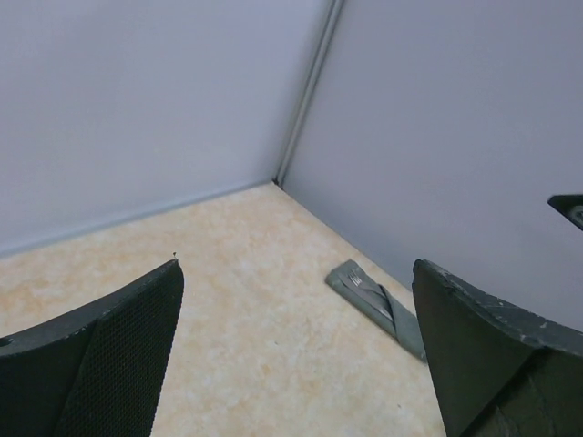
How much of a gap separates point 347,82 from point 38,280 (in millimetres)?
779

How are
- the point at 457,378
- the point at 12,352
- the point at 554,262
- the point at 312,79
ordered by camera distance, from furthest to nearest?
the point at 312,79 > the point at 554,262 > the point at 457,378 > the point at 12,352

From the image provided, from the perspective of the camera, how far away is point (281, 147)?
1.134 m

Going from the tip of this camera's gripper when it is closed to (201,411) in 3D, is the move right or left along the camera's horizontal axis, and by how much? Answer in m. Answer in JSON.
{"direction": "left", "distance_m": 0.132}

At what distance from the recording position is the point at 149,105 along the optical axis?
2.453ft

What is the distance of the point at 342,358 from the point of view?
718 millimetres

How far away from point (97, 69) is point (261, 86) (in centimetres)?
39.0

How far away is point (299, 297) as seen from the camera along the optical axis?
807 mm

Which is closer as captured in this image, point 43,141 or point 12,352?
point 12,352

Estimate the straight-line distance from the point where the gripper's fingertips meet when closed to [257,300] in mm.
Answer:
636

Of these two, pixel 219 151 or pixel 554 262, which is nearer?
pixel 554 262

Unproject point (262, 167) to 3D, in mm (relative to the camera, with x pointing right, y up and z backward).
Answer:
(-82, 144, -1128)

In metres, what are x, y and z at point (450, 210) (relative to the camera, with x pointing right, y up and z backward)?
(0.360, 0.018, -0.883)

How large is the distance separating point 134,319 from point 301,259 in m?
0.806

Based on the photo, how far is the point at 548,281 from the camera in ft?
2.574

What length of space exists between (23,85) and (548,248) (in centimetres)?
96.0

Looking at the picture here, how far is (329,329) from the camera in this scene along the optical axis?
76.2cm

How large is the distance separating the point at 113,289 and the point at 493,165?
77.1 cm

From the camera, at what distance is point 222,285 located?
0.771 m

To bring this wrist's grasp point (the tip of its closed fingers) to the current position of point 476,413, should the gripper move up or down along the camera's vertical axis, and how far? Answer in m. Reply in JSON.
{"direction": "down", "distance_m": 0.028}

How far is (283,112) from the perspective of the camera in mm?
1053

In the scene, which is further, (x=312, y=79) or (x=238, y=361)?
(x=312, y=79)

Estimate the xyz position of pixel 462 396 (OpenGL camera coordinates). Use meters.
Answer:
(0.045, -0.047, -0.103)

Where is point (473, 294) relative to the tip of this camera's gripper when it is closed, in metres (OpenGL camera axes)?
(0.047, -0.001, 0.043)

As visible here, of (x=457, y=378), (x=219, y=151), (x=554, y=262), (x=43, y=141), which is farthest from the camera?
(x=219, y=151)

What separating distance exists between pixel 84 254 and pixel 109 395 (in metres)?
0.727

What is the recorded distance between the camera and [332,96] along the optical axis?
3.315ft
